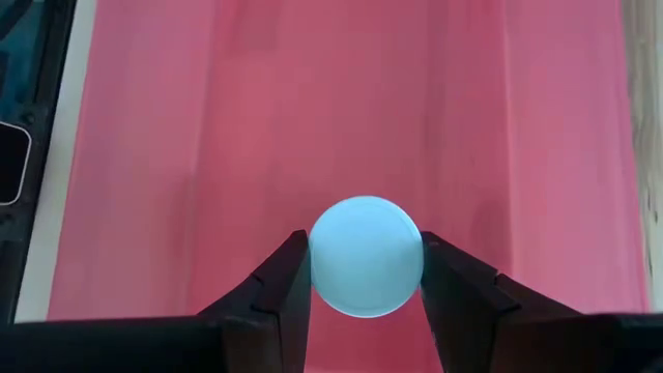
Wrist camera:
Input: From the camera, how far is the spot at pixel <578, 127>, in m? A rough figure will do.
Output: 0.16 m
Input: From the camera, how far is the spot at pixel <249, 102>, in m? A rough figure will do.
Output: 0.17 m
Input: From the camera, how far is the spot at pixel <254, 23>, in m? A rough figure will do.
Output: 0.18 m
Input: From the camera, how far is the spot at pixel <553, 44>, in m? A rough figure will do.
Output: 0.17 m
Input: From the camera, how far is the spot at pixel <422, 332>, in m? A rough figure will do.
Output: 0.15 m
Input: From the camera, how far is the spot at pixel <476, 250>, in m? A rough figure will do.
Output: 0.16 m
